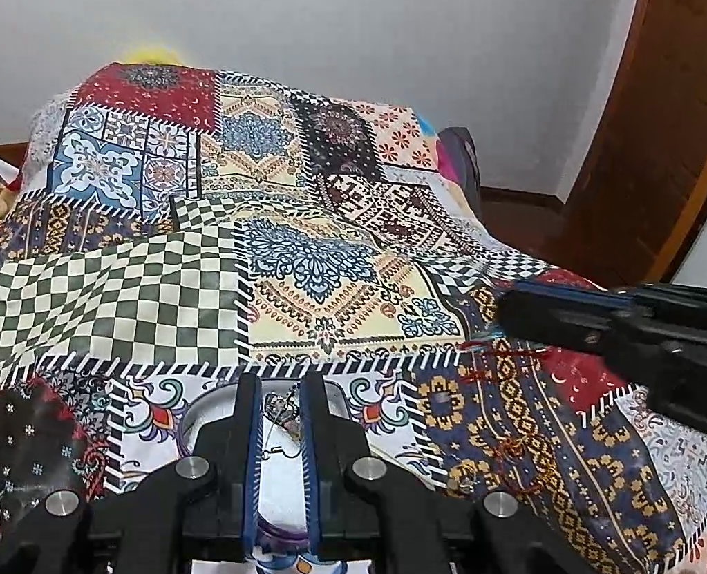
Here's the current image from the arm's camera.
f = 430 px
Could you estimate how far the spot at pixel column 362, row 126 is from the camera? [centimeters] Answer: around 76.0 centimeters
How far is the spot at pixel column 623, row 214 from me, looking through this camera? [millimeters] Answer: around 1758 millimeters
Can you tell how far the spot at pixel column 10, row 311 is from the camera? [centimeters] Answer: around 25.8 centimeters
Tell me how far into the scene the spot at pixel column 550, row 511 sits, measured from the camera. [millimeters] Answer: around 254 millimeters
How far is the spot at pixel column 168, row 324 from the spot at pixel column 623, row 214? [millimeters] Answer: around 2124 millimeters
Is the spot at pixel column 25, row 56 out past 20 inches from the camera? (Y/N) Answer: Y
